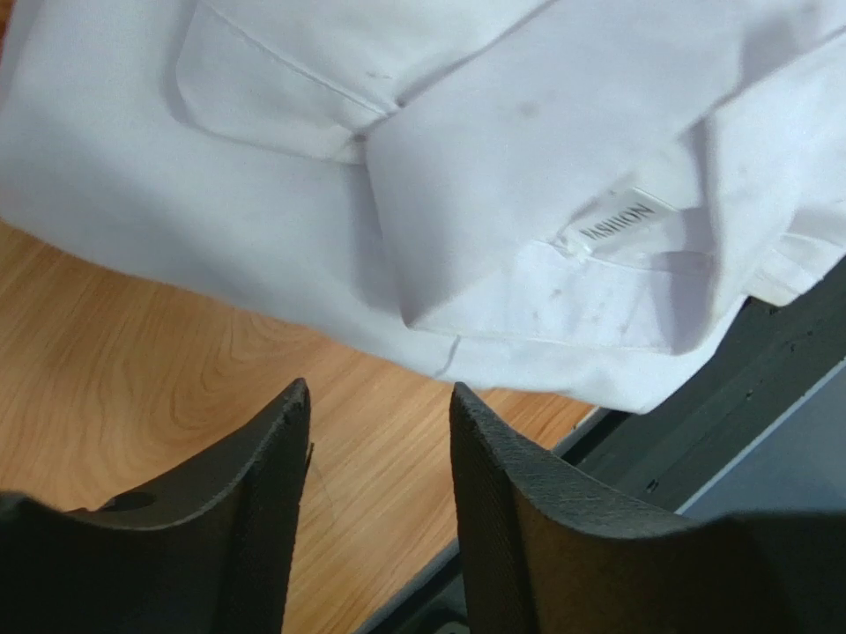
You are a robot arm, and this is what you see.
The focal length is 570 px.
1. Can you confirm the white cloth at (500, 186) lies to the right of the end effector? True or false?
true
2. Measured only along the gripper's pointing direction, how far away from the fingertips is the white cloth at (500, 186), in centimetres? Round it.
4 centimetres
